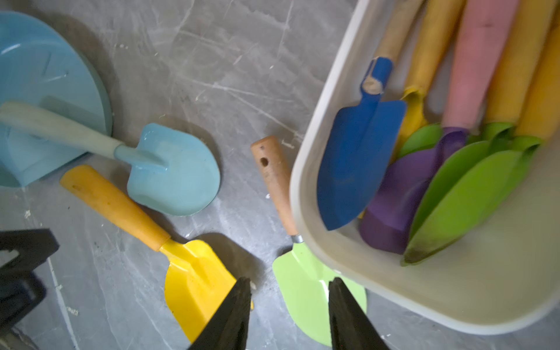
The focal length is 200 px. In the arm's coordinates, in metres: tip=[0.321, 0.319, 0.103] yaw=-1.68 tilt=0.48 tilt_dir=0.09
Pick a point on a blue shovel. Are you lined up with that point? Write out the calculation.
Blue shovel: pixel (360, 143)
Where the gripper would land: (296, 239)
Gap right in the image ≈ 0.047 m
Gap up in the image ≈ 0.073 m
Image right, in the arm's axes = (cos(yaw), sin(yaw)) = (cos(-1.68), sin(-1.68)) = (-0.109, -0.994)
Image up, in the arm's axes = (-sin(yaw), cos(yaw)) = (0.994, -0.109)
Move = gap right × image right + gap up × image up = 0.047 × (-0.109, -0.994) + 0.073 × (0.994, -0.109) = (0.067, -0.055) m
Target = tip + move = (0.321, 0.319) + (0.067, -0.055) = (0.388, 0.264) m
Distance to move = √(0.067² + (-0.055)²) = 0.087 m
Lined up (within 0.02 m)? 0.087 ≥ 0.02, so no
